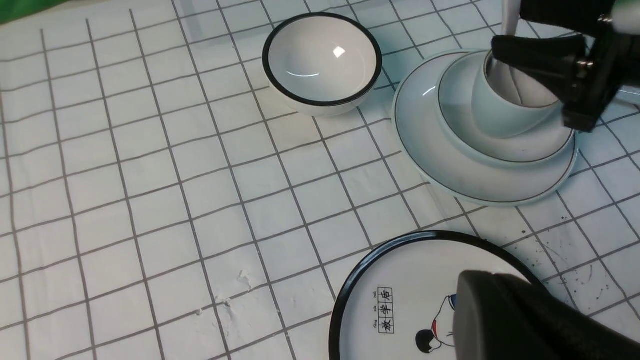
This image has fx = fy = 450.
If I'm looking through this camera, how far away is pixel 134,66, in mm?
477 millimeters
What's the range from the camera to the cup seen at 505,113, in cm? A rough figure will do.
39 centimeters
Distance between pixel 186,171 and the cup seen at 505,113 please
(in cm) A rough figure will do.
29 centimeters
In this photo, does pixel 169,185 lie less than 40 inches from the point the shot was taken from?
yes
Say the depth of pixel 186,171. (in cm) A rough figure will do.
43 centimeters
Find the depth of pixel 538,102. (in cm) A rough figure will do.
40 centimeters
